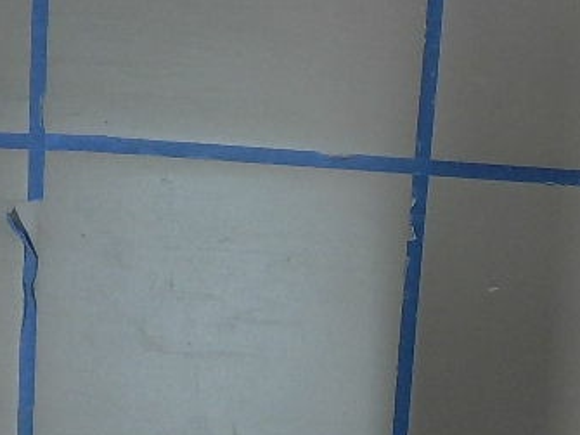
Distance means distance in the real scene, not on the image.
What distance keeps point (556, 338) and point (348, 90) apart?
0.671ft

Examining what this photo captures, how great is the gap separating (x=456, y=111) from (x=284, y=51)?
0.112 meters

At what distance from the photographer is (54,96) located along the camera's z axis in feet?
1.664

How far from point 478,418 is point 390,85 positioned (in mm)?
220

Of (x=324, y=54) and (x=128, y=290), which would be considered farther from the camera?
(x=128, y=290)

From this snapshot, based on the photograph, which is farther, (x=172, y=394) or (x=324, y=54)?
(x=172, y=394)

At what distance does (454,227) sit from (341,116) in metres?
0.099

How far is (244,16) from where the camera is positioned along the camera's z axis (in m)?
0.489

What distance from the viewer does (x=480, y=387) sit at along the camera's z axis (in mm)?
510

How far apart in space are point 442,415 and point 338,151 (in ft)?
0.596

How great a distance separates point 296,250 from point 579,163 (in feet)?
0.604

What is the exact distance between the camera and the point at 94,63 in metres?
0.502

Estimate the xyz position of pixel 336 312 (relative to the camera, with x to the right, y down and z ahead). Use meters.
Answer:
(0.030, 0.060, 0.511)

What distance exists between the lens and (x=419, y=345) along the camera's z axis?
0.510m

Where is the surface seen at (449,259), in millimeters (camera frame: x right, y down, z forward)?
(100, 26, 500)

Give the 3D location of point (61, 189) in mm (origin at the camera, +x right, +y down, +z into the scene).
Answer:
(-143, -18, 515)

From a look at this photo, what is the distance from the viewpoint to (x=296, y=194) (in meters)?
0.502

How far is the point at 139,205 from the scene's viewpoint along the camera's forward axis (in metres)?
0.513

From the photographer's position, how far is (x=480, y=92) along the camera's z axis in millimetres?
483

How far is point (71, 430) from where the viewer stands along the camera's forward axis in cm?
53.8

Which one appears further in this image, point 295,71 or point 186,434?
point 186,434
